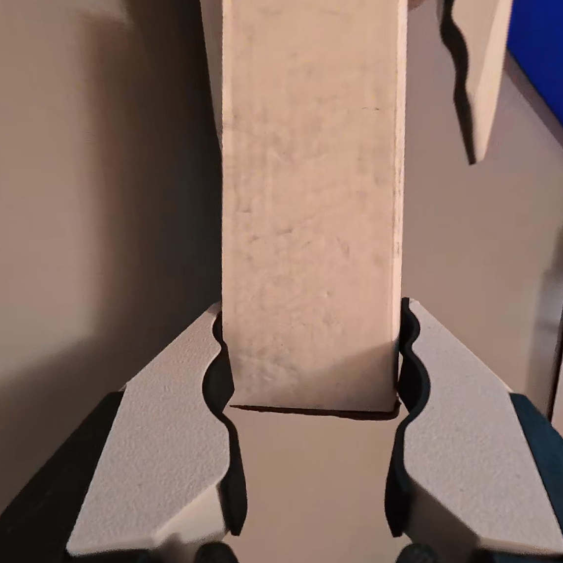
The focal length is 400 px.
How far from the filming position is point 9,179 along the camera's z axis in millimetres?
162

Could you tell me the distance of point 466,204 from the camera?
1.041ft

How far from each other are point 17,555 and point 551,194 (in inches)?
18.93

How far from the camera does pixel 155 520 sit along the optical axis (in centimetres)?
6.1

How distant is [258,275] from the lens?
0.119 metres

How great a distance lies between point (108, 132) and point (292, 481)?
19.1 cm

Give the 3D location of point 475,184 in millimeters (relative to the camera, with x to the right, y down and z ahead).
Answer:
(160, -76, 325)

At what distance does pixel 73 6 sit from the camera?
7.12 inches

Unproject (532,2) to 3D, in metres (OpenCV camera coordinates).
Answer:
(0.191, -0.206, 0.317)

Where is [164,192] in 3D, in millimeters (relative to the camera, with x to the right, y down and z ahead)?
(-51, -37, 192)

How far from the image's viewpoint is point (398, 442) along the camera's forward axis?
0.073 meters

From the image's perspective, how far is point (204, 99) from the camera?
206mm

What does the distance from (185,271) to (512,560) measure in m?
0.168

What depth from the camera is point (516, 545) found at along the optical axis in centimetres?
5.3

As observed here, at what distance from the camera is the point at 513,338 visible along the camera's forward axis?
0.345 metres
